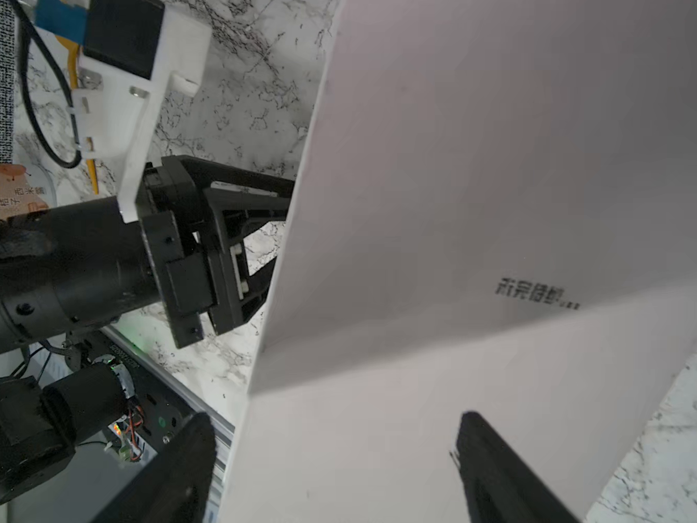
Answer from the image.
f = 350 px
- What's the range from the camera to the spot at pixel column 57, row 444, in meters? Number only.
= 0.306
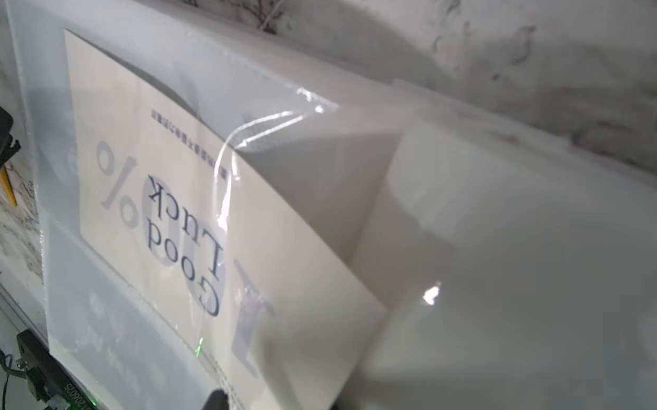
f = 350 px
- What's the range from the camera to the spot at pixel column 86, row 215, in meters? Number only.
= 0.148
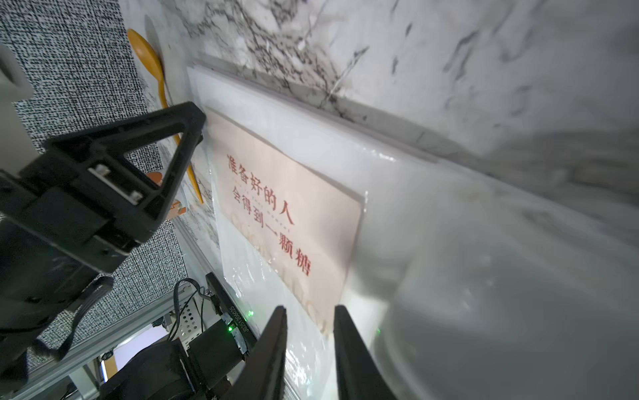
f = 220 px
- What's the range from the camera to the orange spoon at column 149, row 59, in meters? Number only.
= 0.226
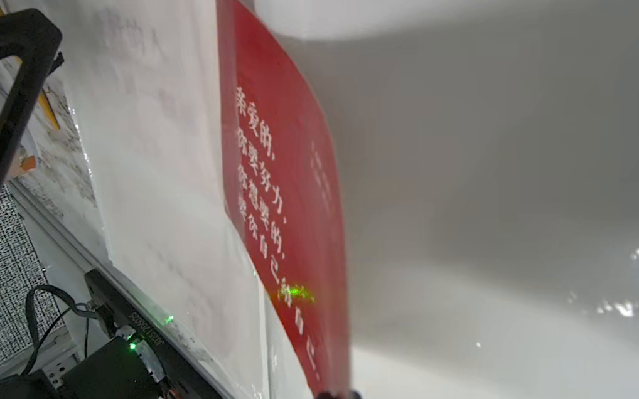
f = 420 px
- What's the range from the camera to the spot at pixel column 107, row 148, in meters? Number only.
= 0.256
